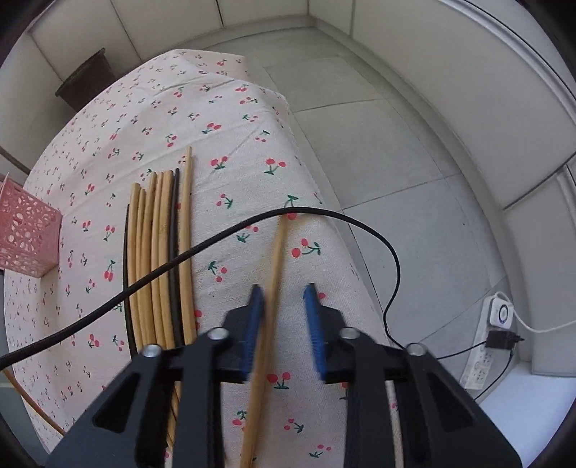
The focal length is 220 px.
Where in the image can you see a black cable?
(216, 238)

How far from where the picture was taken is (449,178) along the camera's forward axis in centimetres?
42.8

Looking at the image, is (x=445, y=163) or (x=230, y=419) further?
(x=445, y=163)

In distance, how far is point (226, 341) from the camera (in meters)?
0.076

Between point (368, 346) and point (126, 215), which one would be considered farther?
point (126, 215)

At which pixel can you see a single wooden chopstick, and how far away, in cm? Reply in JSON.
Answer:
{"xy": [274, 274], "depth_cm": 12.8}

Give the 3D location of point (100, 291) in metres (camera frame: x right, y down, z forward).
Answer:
(-0.152, 0.044, 0.133)

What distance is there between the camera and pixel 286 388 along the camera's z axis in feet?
0.353

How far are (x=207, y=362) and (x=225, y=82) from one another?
0.254 metres

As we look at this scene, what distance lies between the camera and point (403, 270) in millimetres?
378

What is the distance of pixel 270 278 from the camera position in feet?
0.418

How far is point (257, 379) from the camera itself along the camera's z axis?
108 millimetres

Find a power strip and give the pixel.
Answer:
(478, 369)

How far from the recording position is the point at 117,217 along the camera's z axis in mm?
152

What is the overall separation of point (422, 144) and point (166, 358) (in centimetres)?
63.8

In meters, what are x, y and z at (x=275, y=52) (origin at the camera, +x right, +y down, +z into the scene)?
(-0.033, -0.719, 0.636)

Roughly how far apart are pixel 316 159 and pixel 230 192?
0.357 m

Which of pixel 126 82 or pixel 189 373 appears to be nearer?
pixel 189 373

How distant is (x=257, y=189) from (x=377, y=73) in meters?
0.763

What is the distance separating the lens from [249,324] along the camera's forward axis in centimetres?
8.5
